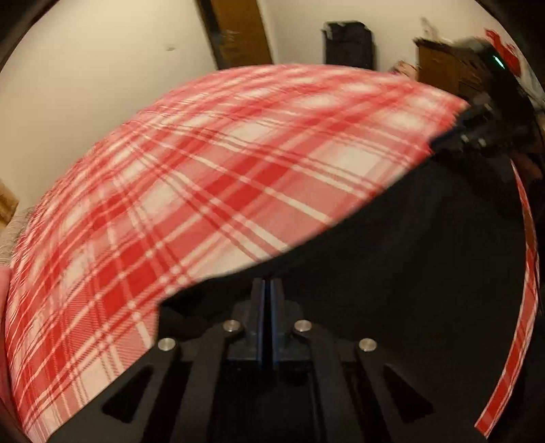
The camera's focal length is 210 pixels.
farther from viewpoint the surface at (265, 83) vs the surface at (338, 136)	surface at (265, 83)
farther from viewpoint the surface at (250, 142) vs the surface at (89, 275)	surface at (250, 142)
nearest pick (the surface at (285, 392), the surface at (141, 102))	surface at (285, 392)
estimated 3D distance, the surface at (89, 275) to the surface at (338, 136) (mm)	361
